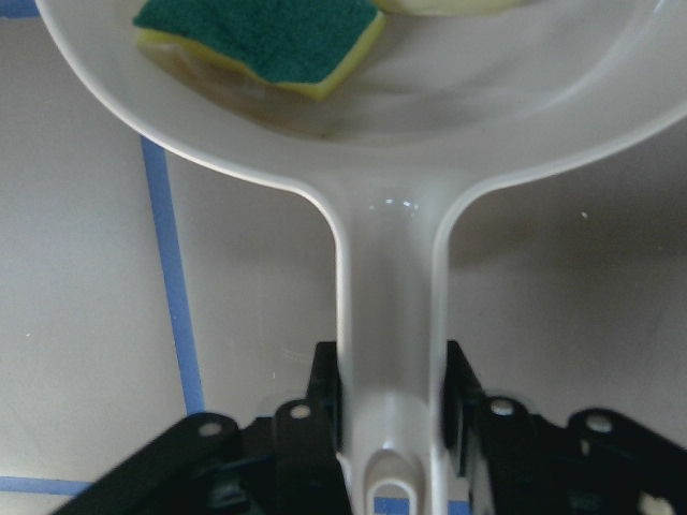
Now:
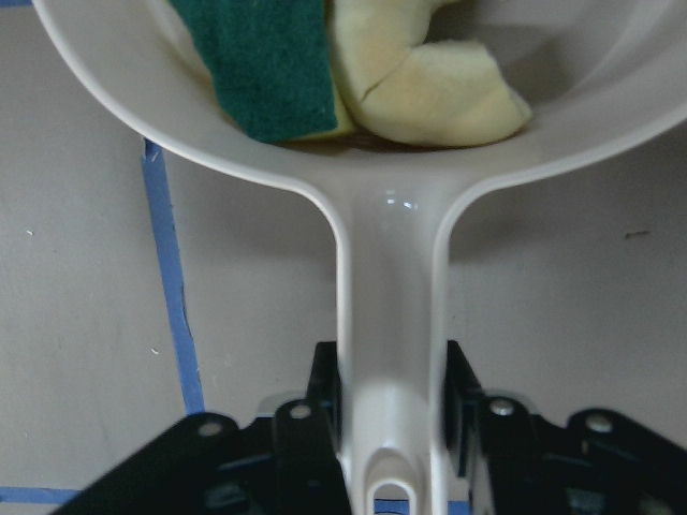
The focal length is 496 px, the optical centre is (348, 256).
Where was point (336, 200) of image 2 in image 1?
moved
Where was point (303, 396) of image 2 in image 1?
on the gripper
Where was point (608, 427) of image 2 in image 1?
on the gripper
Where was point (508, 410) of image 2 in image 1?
on the gripper
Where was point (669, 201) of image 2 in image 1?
out of view
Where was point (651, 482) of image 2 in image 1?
on the gripper
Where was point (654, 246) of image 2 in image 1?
out of view
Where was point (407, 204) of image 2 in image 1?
moved
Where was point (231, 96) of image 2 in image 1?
out of view
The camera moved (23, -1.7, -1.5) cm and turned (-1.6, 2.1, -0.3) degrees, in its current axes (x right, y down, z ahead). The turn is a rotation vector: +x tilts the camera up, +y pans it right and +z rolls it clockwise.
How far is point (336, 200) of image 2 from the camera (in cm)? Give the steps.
Same point in image 1: it moved, so can't triangulate
Estimated depth ≈ 14.1 cm
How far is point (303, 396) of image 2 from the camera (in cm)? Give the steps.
Same point in image 1: it moves with the camera, so can't triangulate
Estimated depth ≈ 11.6 cm
